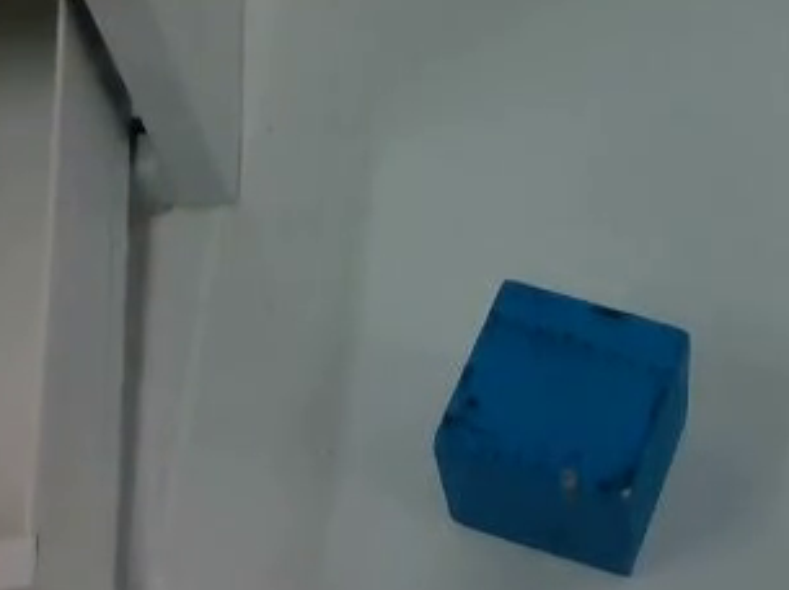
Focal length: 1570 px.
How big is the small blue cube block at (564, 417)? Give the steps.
True span ≈ 6.7 cm
Edge pixels: (521, 545), (601, 307)
Span in the image = √((601 − 521)² + (545 − 307)²) = 251 px
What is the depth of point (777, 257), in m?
0.461
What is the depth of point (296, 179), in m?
0.478
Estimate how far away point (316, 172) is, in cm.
47.9
